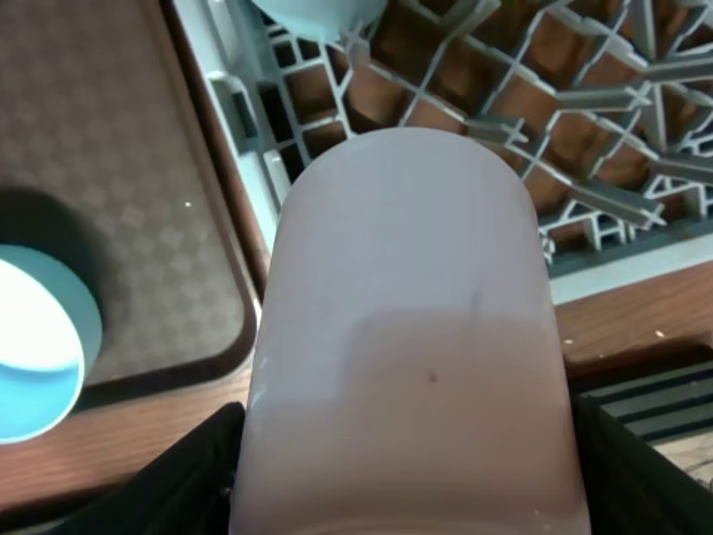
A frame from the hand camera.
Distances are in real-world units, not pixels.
range pixel (357, 297) to pixel (660, 511): 0.052 m
how much farther pixel (263, 46) is than pixel (357, 297): 0.170 m
estimated 3D distance, pixel (591, 189) to pixel (263, 46): 0.196 m
camera-to-pixel (562, 48) distance: 0.261 m
